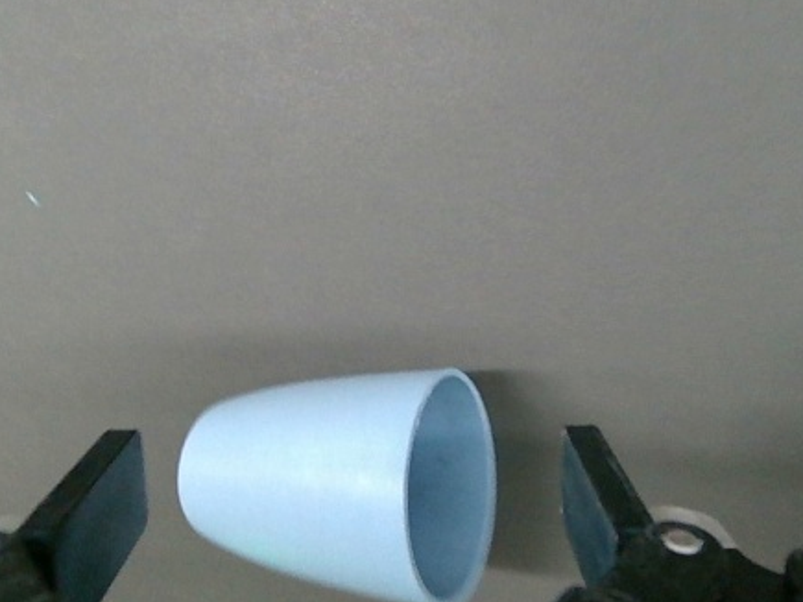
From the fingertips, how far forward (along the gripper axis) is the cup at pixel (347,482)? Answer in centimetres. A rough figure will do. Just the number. 6
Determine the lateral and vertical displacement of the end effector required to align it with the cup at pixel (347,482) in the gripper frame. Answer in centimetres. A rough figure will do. left: 1 and down: 3
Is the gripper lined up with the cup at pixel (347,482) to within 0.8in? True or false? false
